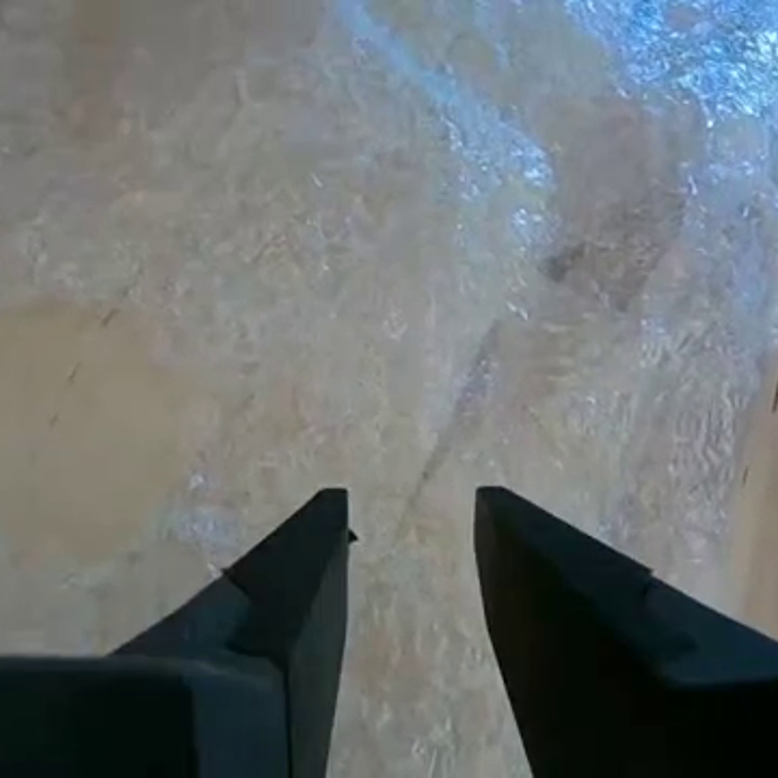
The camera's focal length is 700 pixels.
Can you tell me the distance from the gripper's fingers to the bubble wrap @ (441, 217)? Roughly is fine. I'd put it at 0.10 m.
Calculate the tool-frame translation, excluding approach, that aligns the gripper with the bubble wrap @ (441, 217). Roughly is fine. The gripper should go 0.02 m to the right and 0.04 m up.
